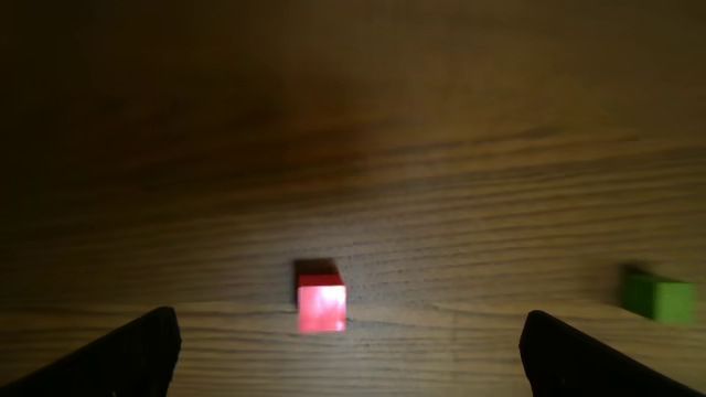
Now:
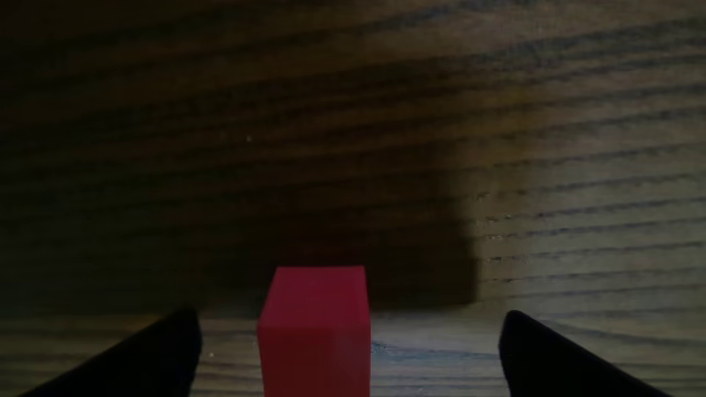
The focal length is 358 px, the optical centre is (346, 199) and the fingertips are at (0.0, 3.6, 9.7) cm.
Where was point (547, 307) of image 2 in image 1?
[425, 296]
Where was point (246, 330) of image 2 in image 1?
[280, 310]
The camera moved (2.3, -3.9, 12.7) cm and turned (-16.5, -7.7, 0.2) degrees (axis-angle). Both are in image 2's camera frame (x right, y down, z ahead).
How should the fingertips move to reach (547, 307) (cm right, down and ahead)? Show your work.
Match in image 1: (425, 296)
Lens distortion: small
Without the rotation = (425, 296) rotated by (16.5, 7.7, -0.2) degrees = (474, 192)
Disparity in y = 192 - 307 = -115 px
Pixels from centre = 192 - 199 = -7 px
Depth = (focal length × move down - pixels from centre × move ahead) / disparity = (358 × (-3.9) - (-7) × 12.7) / (-115) = (-1396.2 - (-88.9)) / (-115) = -1307.3 / (-115) = 11.4 cm
Right of the camera = (x - centre x) × depth / focal length = (547 - 346) × 11.4 / 358 = 6.4 cm
Down from the camera = (y - centre y) × depth / focal length = (307 - 199) × 11.4 / 358 = 3.4 cm
From the fingertips = (right, down, depth) - fingertips = (6.4, 3.4, 11.4) - (0.0, 3.6, 9.7) = (6.4, -0.2, 1.7) cm
If I closed now, would that point be between the fingertips? no
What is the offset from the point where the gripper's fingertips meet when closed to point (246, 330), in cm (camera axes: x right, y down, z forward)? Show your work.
Match in image 1: (280, 310)
Lens distortion: small
Without the rotation = (280, 310) rotated by (16.5, 7.7, -0.2) degrees = (331, 203)
Disparity in y = 203 - 330 = -127 px
Pixels from centre = 203 - 199 = 4 px
Depth = (focal length × move down - pixels from centre × move ahead) / disparity = (358 × (-3.9) - 4 × 12.7) / (-127) = (-1396.2 - 50.8) / (-127) = -1447 / (-127) = 11.4 cm
Right of the camera = (x - centre x) × depth / focal length = (246 - 346) × 11.4 / 358 = -3.2 cm
Down from the camera = (y - centre y) × depth / focal length = (330 - 199) × 11.4 / 358 = 4.2 cm
From the fingertips = (right, down, depth) - fingertips = (-3.2, 4.2, 11.4) - (0.0, 3.6, 9.7) = (-3.2, 0.6, 1.7) cm
If I closed now, would that point be between the fingertips? maybe
